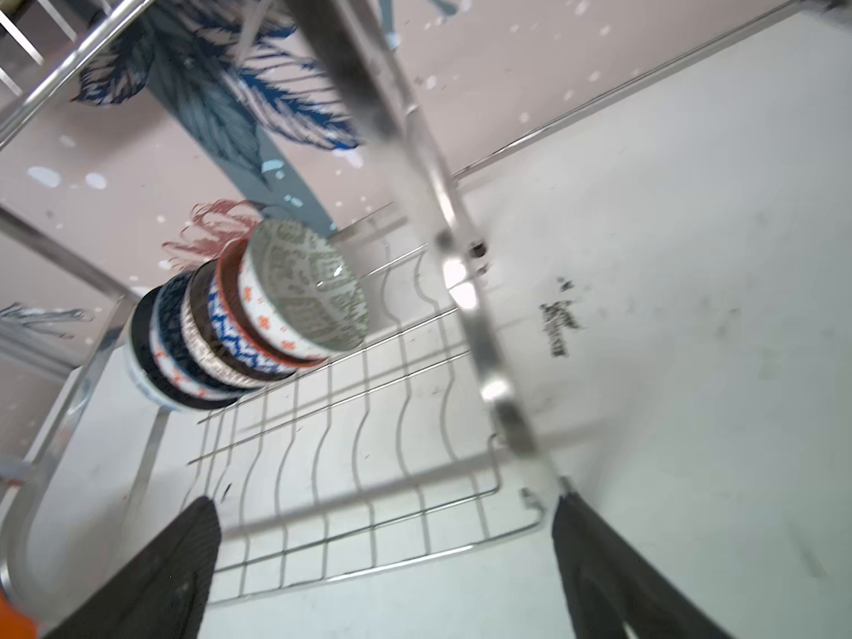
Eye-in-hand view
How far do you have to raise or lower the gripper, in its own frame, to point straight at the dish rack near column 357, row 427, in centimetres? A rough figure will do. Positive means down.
15
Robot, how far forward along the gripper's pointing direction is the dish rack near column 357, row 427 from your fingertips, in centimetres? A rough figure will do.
19
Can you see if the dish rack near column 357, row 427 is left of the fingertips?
Yes
